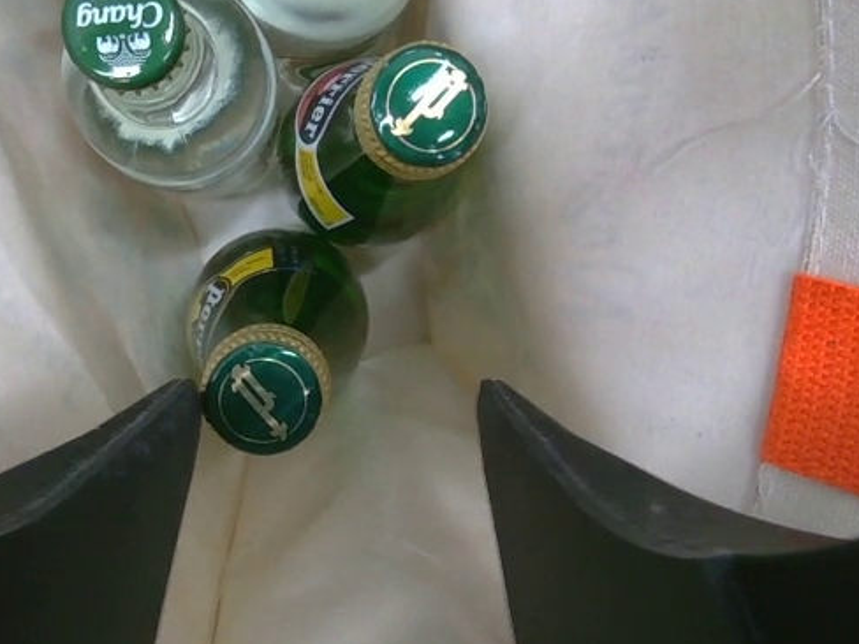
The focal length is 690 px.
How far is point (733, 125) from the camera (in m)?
0.137
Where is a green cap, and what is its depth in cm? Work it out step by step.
Pixel: (124, 20)
Edges: (62, 27), (185, 27)
Span in pixels = 185 - 62 = 123 px
Physical span ≈ 2.7 cm
Distance from the camera = focal length * physical span / span in pixels = 690 * 2.7 / 123 = 15.1 cm
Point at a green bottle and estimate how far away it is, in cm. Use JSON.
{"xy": [280, 307], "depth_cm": 20.3}
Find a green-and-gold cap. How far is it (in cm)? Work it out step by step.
Pixel: (264, 395)
Edges: (266, 324), (266, 453)
Span in pixels = 453 - 324 = 129 px
Physical span ≈ 2.8 cm
Distance from the camera = focal length * physical span / span in pixels = 690 * 2.8 / 129 = 15.0 cm
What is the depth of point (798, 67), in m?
0.124
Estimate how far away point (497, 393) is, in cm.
13.4
